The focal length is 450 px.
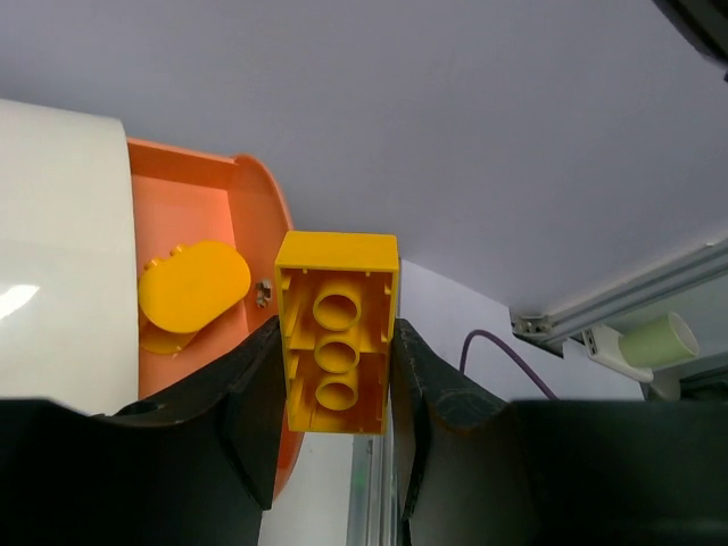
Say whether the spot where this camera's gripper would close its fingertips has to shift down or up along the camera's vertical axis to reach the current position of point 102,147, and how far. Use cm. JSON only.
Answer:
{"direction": "up", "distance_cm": 7.3}

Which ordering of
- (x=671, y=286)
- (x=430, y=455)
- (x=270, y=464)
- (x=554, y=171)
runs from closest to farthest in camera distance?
(x=430, y=455)
(x=270, y=464)
(x=554, y=171)
(x=671, y=286)

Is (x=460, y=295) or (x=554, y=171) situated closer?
(x=554, y=171)

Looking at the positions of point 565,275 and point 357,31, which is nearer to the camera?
point 357,31

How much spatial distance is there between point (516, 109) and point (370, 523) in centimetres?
43.5

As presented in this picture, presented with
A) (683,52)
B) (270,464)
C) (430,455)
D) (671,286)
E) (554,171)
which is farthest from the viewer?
(671,286)

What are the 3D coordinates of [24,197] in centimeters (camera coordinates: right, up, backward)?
(-11.8, 2.9, -15.7)

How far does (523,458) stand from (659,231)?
64.3cm

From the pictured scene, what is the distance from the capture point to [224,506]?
74mm

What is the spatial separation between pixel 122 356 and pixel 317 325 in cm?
7.8

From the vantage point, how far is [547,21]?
36.1 cm

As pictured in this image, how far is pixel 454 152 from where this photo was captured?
48.2 centimetres

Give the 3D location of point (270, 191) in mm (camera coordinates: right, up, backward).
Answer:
(-49, 49, -255)

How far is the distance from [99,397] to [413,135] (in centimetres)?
39.6

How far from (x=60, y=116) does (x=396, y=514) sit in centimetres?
44.7

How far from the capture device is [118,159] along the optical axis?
189mm

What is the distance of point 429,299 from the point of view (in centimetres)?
63.5

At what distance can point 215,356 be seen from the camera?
0.246 meters

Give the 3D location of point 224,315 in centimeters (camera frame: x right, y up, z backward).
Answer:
(-7.5, -2.2, -25.7)

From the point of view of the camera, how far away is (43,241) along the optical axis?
0.153 m

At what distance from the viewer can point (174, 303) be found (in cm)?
21.3

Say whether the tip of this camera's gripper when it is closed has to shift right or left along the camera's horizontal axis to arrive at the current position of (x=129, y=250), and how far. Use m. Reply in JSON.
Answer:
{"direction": "left", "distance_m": 0.080}

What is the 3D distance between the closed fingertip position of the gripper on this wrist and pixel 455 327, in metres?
0.517

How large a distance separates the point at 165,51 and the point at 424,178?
0.954 feet

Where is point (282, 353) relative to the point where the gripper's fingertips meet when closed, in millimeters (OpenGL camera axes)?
(-15, -5, 22)

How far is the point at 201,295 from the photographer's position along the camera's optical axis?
8.78 inches

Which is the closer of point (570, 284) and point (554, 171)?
point (554, 171)
